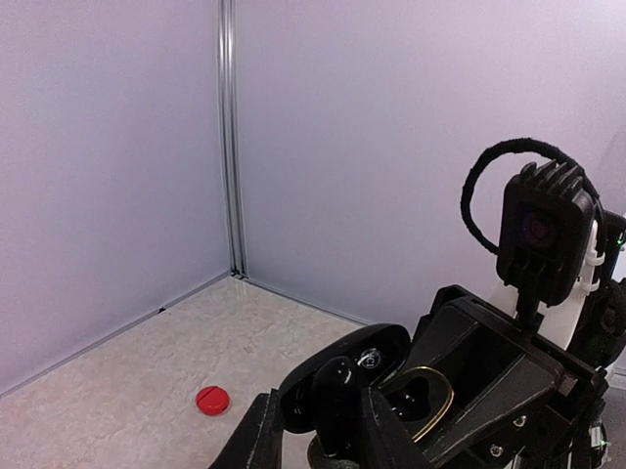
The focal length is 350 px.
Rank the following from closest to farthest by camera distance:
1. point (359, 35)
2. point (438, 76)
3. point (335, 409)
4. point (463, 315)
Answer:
point (335, 409)
point (463, 315)
point (438, 76)
point (359, 35)

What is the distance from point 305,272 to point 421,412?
2.314ft

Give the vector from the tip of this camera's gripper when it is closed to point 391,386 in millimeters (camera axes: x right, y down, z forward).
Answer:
(25, 1, 15)

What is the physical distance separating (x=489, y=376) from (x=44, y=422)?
0.60 metres

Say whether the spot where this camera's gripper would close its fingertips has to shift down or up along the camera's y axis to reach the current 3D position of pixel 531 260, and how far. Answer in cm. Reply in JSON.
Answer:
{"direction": "up", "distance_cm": 4.1}

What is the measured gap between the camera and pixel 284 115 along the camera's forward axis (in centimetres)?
70.5

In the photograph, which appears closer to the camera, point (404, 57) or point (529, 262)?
point (529, 262)

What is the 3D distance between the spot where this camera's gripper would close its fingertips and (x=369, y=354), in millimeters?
25

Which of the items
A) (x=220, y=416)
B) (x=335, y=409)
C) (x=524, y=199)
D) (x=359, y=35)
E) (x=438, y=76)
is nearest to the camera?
(x=335, y=409)

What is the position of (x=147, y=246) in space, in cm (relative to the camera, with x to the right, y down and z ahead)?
(-35.4, 2.4, 67.7)

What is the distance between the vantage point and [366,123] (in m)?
0.61

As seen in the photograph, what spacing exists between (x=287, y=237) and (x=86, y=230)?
441 millimetres

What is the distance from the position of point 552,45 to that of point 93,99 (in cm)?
77.5

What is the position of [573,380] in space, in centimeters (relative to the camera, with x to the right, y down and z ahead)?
(11.5, 6.5, 11.3)

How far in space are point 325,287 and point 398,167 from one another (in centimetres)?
32.7

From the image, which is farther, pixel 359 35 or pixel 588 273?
pixel 359 35

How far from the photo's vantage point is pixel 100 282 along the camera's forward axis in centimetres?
59.0

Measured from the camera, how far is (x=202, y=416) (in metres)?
0.44

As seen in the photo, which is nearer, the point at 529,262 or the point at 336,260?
the point at 529,262

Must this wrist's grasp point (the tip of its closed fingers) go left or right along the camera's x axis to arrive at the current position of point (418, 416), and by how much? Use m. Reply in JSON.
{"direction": "right", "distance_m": 0.032}

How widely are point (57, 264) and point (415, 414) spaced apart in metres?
0.64

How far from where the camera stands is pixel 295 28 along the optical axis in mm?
621

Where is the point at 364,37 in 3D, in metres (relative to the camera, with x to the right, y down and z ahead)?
(0.092, -0.360, 0.555)

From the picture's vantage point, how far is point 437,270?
616 mm

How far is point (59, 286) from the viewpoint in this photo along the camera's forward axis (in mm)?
514

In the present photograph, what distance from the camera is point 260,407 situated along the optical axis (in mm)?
81

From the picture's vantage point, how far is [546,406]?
4.57 inches
